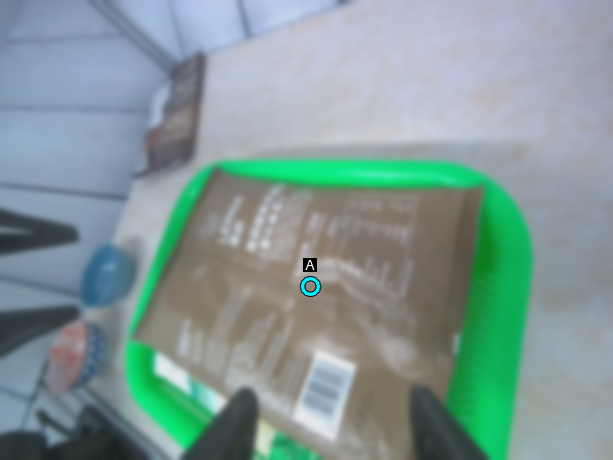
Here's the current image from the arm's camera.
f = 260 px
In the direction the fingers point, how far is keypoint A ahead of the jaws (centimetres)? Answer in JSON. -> {"value_cm": 10.7}
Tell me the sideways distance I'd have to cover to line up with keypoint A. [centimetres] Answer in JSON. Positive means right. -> {"right_cm": -2.1}
